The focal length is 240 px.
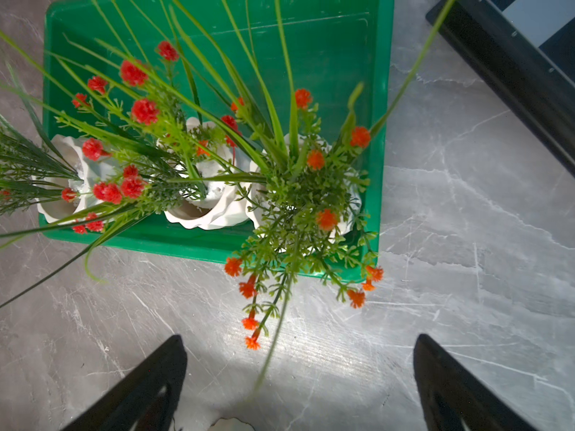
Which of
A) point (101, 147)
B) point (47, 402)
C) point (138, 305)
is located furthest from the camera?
point (47, 402)

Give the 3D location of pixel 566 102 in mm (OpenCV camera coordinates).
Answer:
(197, -74, 159)

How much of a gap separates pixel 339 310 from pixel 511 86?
0.792 ft

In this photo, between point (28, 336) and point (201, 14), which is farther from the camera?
point (28, 336)

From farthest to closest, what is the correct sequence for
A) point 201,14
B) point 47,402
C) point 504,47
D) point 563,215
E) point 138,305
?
1. point 47,402
2. point 138,305
3. point 201,14
4. point 563,215
5. point 504,47

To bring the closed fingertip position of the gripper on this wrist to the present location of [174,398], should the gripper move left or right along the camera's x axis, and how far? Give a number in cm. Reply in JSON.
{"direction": "left", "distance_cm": 4.6}

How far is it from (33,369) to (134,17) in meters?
0.50

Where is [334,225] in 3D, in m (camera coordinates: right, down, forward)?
(0.019, 0.004, 0.097)

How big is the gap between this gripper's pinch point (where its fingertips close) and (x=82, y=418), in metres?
0.07

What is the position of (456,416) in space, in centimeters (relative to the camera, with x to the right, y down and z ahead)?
(5.2, 5.8, 7.4)

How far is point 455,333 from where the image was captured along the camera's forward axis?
0.22 m

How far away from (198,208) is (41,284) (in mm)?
352

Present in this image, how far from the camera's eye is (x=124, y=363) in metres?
0.34

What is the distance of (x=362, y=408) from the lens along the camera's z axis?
246 mm

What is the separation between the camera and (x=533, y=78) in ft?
0.54

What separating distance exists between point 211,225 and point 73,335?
0.33 meters

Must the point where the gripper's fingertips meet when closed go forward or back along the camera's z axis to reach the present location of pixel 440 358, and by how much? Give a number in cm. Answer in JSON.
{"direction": "back", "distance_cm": 1.7}

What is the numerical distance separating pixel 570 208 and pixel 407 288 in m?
0.14

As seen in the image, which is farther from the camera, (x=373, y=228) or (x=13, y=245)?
(x=13, y=245)

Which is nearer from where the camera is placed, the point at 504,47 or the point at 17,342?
the point at 504,47

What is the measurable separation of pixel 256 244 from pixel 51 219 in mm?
266

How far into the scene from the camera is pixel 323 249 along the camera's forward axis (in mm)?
123

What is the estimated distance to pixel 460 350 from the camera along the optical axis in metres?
0.22

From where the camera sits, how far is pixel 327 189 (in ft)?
0.36

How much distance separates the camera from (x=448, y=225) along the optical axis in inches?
8.54

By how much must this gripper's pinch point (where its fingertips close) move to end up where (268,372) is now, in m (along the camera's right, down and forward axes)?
(-0.025, 0.117, 0.181)

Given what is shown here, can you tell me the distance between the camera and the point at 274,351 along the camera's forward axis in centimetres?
27.4
